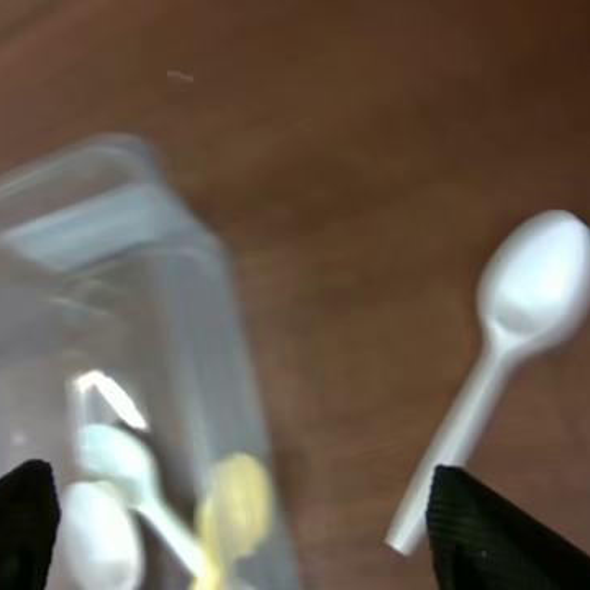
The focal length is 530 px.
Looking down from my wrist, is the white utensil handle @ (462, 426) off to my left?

No

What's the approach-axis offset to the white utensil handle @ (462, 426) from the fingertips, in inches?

5.0

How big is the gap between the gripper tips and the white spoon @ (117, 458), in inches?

8.3

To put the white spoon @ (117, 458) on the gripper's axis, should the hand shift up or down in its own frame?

down

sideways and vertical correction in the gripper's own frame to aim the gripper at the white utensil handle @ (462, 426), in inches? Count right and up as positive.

4.0, -3.4

